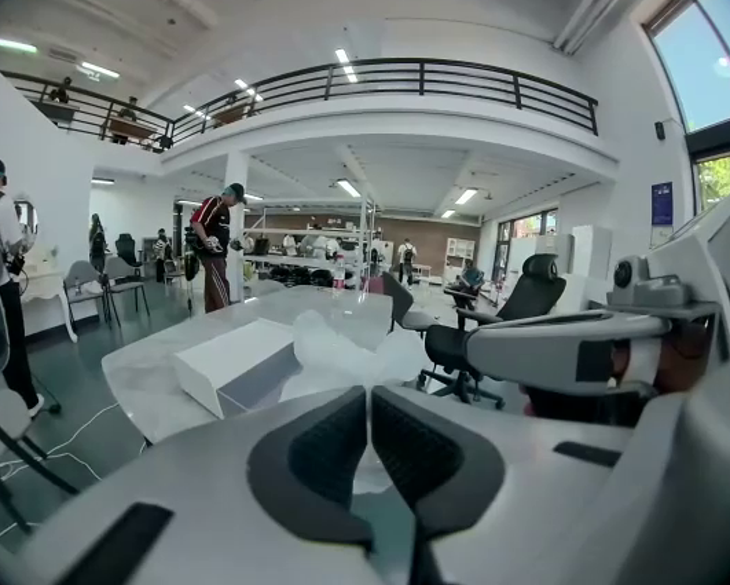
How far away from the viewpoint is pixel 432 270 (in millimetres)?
5203

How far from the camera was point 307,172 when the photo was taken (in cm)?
409.5

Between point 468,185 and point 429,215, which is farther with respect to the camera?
point 429,215

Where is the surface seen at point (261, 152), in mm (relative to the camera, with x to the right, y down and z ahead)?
(-1559, -2114, 2581)

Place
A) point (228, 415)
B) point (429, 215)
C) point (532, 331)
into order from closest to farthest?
point (532, 331) < point (228, 415) < point (429, 215)

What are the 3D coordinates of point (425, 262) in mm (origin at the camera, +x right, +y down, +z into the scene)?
(1559, -778, 5197)

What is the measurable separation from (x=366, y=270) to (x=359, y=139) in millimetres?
1776

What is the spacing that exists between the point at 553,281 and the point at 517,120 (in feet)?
6.873

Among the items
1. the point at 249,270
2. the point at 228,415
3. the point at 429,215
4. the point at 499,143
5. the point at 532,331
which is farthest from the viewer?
the point at 429,215

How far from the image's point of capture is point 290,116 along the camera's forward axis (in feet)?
6.833

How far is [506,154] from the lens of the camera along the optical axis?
6.477 feet

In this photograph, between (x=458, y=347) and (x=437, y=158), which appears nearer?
(x=458, y=347)

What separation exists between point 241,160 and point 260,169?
1.272 m

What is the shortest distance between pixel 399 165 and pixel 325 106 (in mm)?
1866

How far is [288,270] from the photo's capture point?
2.954 meters

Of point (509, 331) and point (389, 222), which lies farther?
point (389, 222)

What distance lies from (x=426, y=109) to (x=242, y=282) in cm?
340.8

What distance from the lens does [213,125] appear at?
105.22 inches

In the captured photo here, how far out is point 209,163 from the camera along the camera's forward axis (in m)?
2.778

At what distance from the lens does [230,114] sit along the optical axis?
101.14 inches

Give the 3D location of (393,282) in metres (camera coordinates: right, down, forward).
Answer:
(0.220, -0.073, 1.572)

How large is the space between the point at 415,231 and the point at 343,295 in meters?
4.366

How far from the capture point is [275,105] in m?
2.351
